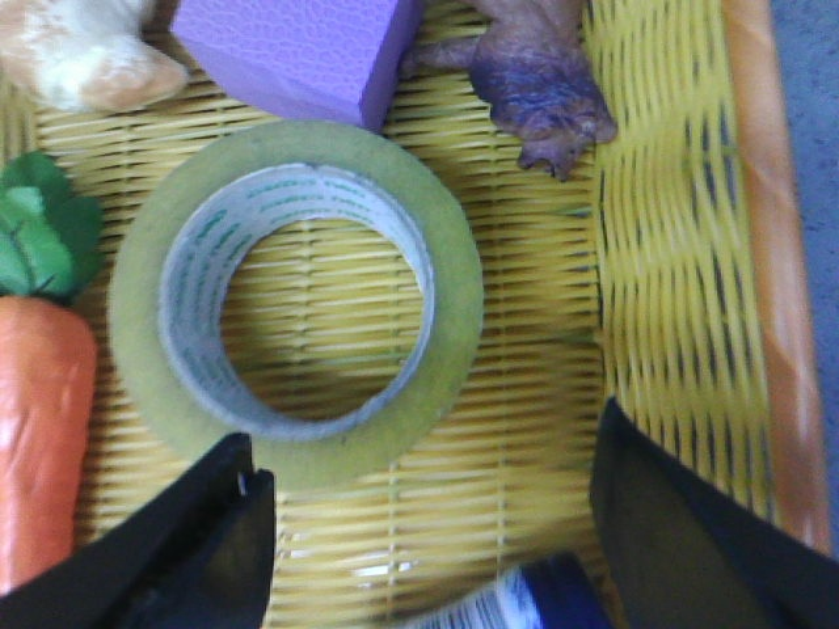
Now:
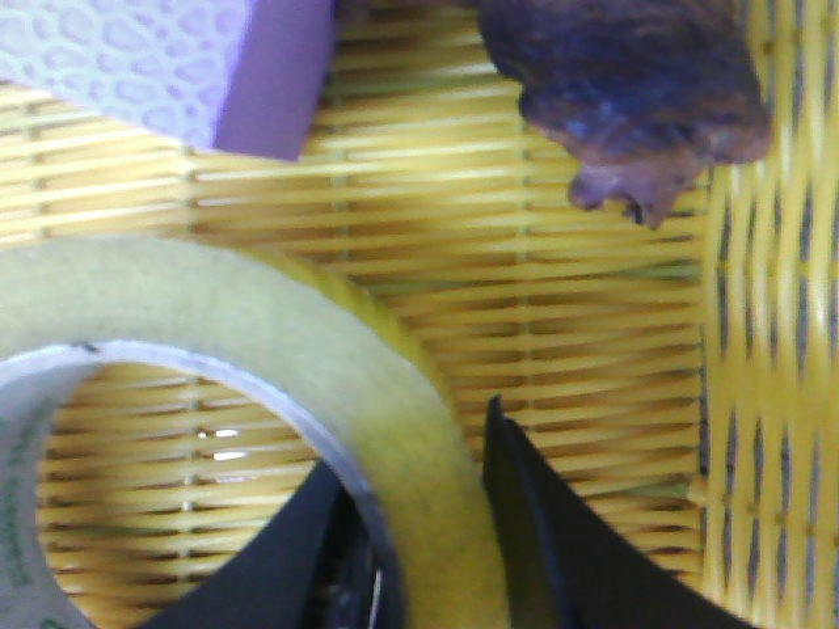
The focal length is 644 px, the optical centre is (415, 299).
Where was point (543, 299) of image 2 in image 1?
[506, 227]
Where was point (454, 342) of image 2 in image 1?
hidden
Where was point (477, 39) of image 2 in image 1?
[467, 90]
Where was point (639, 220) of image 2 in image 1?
[553, 174]
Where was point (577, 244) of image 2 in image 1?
[524, 196]
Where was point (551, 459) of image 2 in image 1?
[512, 318]
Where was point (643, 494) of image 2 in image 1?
[568, 340]
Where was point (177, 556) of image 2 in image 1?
[287, 379]
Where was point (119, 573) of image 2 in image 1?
[251, 390]
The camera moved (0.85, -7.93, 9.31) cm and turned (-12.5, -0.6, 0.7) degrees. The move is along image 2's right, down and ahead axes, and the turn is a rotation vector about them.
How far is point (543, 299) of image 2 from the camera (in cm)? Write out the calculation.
Same point in image 1: (506, 227)
Lens distortion: small
Without the rotation = (506, 227) rotated by (12.5, 0.6, -0.7) degrees = (516, 77)
Parallax in y = 77 − 299 = -222 px
Pixels from centre = 77 − 299 = -222 px
Depth = (focal length × move down − pixels from centre × move ahead) ÷ parallax = (644 × (-7.93) − (-222) × 9.31) ÷ (-222) = (-5106.92 − (-2066.82)) ÷ (-222) = -3040.1 ÷ (-222) = 13.7 cm
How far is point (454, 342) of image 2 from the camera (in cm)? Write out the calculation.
Same point in image 1: hidden, so can't triangulate
Estimated depth ≈ 14.0 cm
